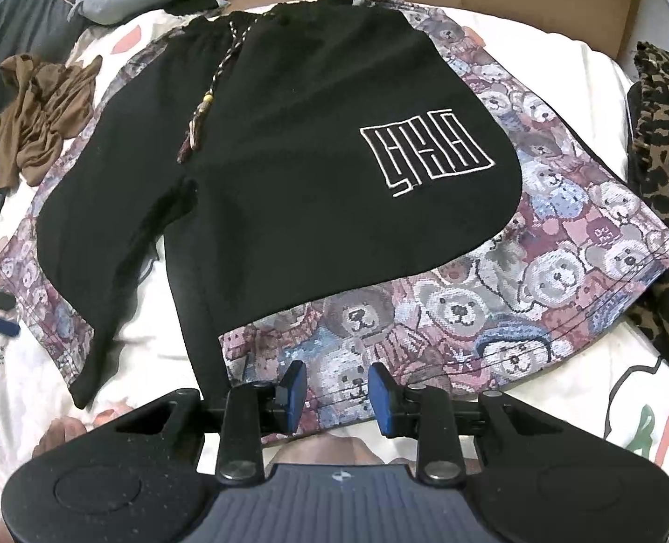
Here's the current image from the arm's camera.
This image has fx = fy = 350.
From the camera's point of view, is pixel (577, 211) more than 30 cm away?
No

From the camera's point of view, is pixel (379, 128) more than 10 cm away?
Yes

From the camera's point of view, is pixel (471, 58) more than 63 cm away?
No

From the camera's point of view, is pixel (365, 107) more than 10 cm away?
Yes

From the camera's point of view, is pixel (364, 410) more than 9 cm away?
Yes

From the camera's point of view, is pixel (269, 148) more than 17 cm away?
Yes

